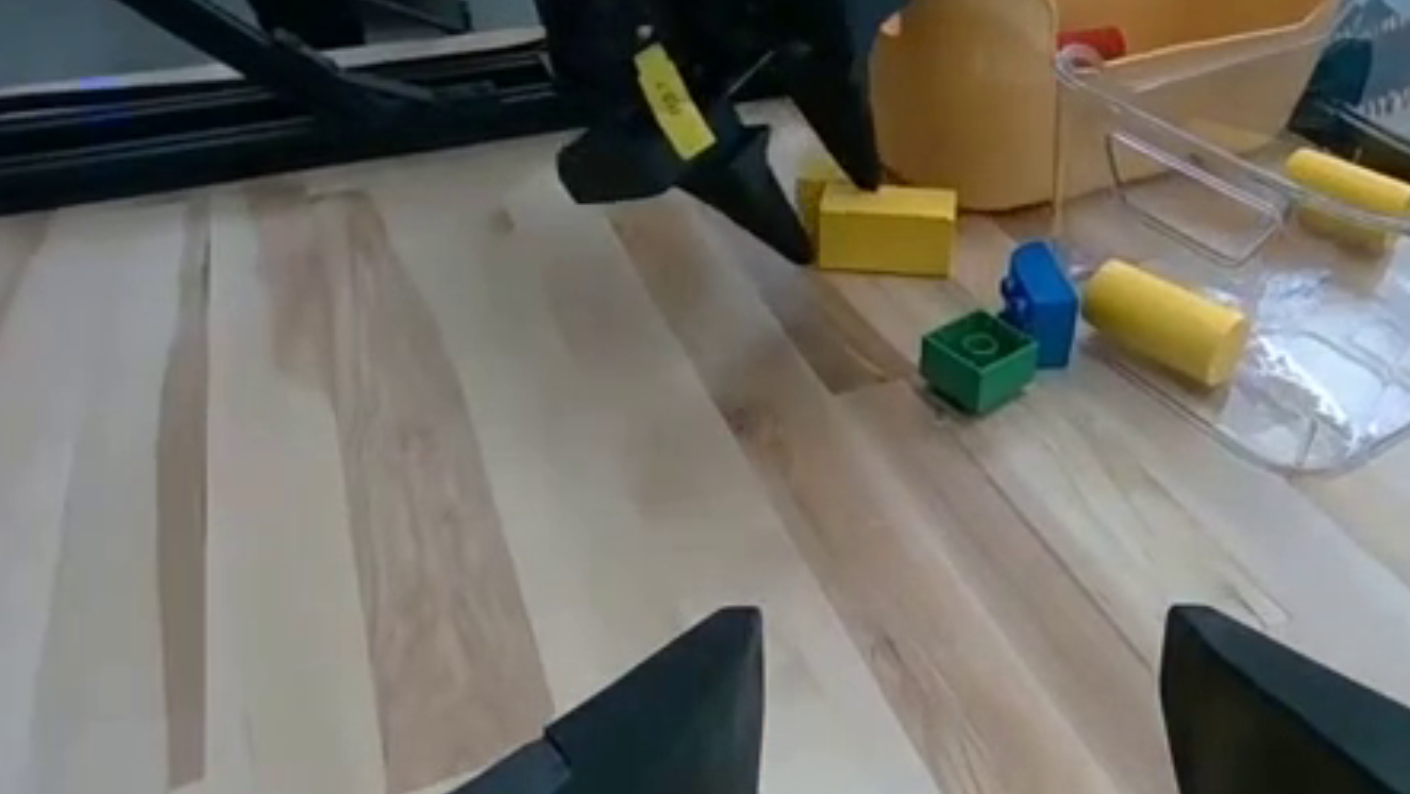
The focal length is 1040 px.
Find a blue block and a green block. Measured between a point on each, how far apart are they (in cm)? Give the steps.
Blue block: at (1038, 301), depth ≈ 40.6 cm
Green block: at (977, 361), depth ≈ 39.8 cm
Difference in the image plane ≈ 3.5 cm
Depth difference = 40.6 − 39.8 = 0.8 cm
Straight-line distance = √(difference in the image plane² + depth difference²) = √(3.5² + 0.8²) = 3.6 cm
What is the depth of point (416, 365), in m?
0.42
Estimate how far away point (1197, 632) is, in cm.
9.5
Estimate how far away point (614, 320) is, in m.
0.45
